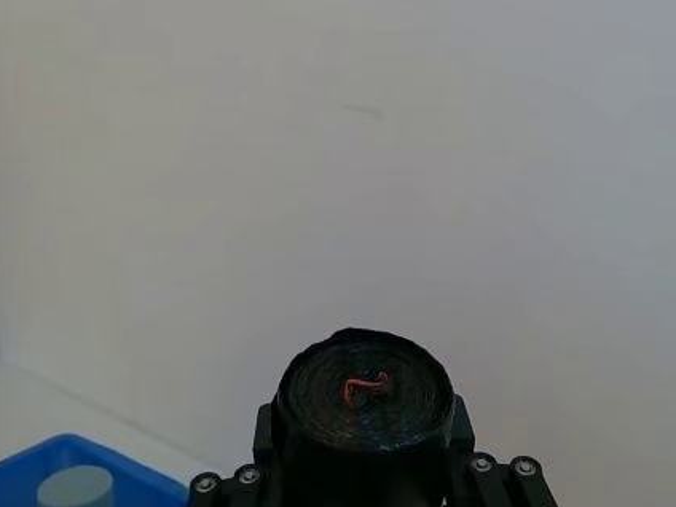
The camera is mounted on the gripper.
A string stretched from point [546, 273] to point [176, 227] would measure 34.6 centimetres.
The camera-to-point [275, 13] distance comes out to 48.4 centimetres.
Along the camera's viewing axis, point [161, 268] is 61.3 centimetres out.
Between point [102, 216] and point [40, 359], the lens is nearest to point [102, 216].
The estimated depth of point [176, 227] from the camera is 59.1 centimetres.
